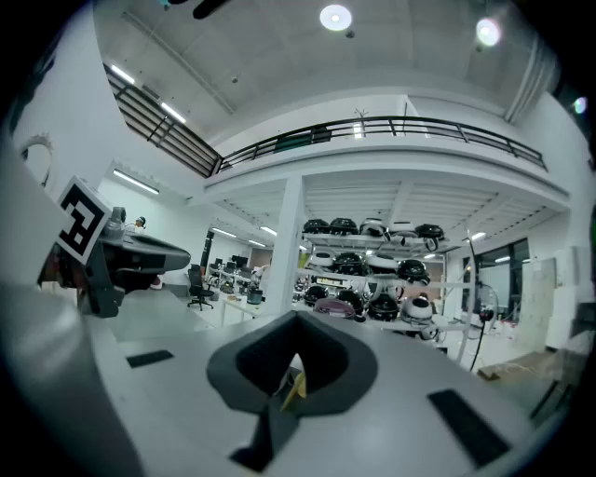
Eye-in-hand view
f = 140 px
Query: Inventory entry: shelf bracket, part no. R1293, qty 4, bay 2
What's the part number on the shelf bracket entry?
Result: The shelf bracket's part number is R1293.
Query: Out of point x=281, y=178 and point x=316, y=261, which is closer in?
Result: Point x=316, y=261.
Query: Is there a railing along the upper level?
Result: Yes, a dark one.
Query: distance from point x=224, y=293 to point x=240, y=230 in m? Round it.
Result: 2.5 m.
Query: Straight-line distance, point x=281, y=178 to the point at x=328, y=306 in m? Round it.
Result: 1.7 m.
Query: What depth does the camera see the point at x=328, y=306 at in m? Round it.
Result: 0.8 m.
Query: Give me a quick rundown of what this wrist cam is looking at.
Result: It's a fisheye view of a bright, white indoor workspace with an upper level above. Shelves of black and white rounded devices stand in the middle, with desks and an office chair further back. A dark gripper-like part is in the foreground over a grey surface.
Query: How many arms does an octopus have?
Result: Eight arms.
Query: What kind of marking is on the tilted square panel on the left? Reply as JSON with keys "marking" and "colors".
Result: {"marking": "blocky fiducial-style pattern", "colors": ["black", "white"]}
